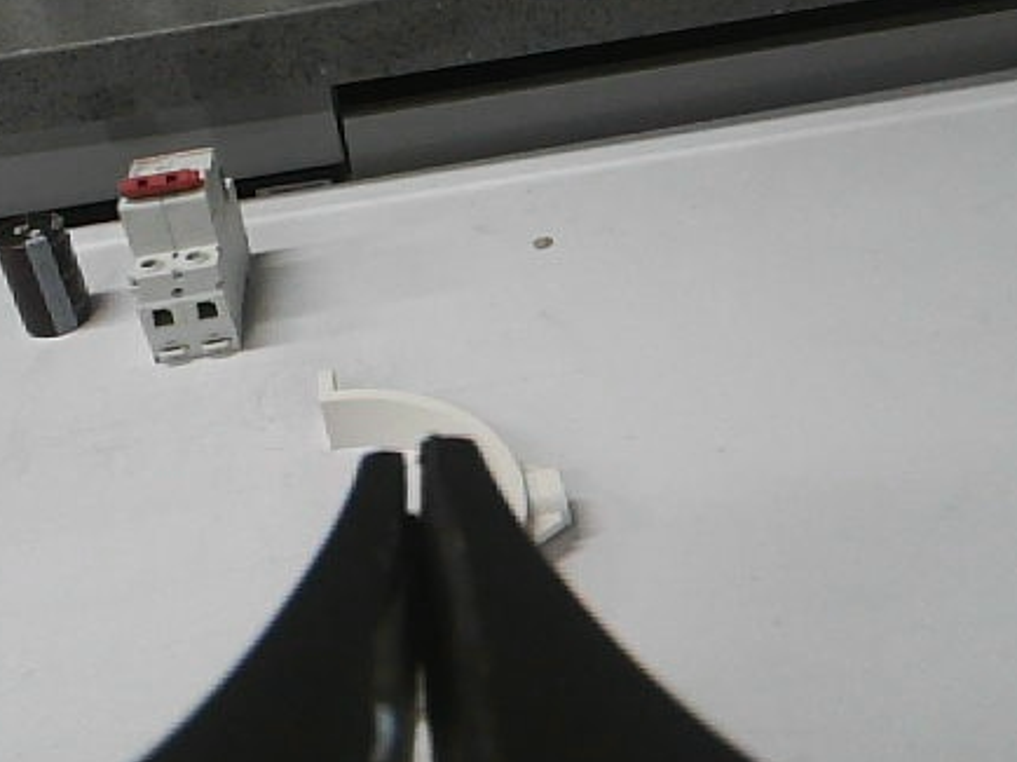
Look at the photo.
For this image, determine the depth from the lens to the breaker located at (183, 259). I'd estimate 44.9 cm.
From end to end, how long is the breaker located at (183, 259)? 8.3 cm end to end.
